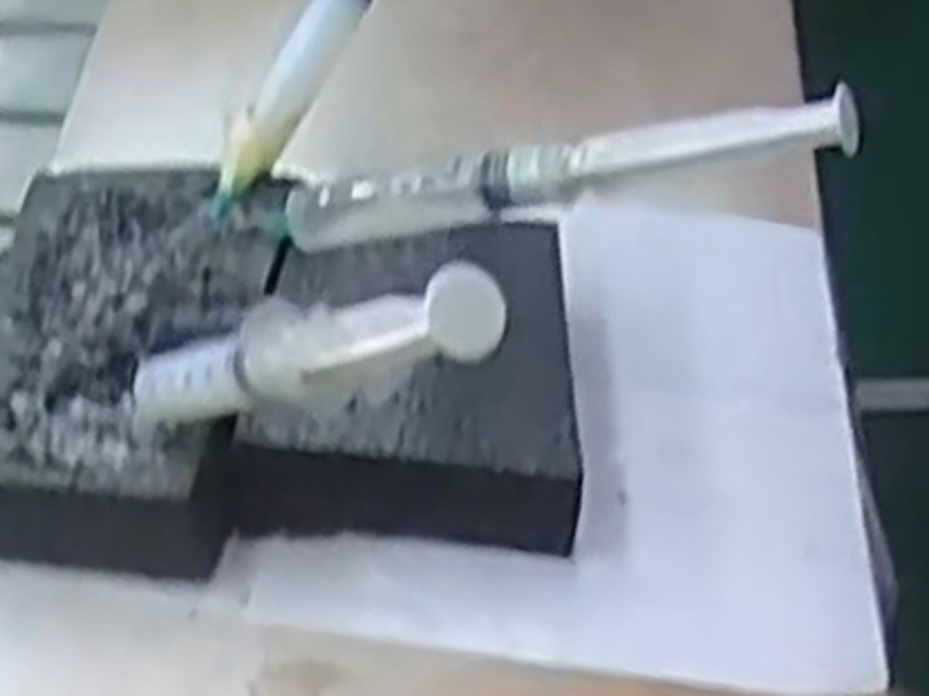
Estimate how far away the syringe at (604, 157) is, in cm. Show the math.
Edges: (281, 222), (859, 117)
True span ≈ 15.1 cm
Apparent span = √((859 - 281)² + (222 - 117)²) = 587 px
Focal length ≈ 1700 px
Depth = focal length × true span / apparent span = 1700 × 15.1 / 587 = 43.7 cm
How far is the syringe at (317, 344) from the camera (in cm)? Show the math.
Edges: (131, 388), (507, 313)
True span ≈ 8.2 cm
Apparent span = √((507 - 131)² + (388 - 313)²) = 383 px
Depth = focal length × true span / apparent span = 1700 × 8.2 / 383 = 36.4 cm
